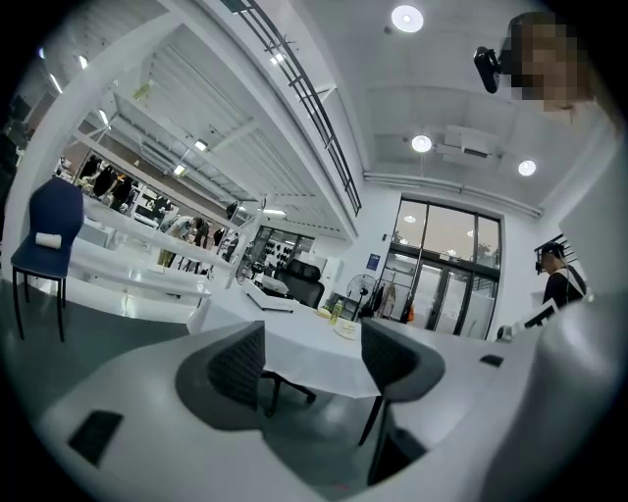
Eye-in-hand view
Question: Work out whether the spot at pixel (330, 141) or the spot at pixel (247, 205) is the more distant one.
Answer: spot at pixel (247, 205)

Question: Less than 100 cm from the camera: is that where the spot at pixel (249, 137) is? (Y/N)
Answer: N

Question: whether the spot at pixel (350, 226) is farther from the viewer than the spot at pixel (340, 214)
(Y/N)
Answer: Y

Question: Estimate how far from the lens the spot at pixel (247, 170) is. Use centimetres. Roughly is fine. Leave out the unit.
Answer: 305

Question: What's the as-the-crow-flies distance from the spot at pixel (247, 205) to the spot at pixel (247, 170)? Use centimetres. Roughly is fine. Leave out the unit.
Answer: 164

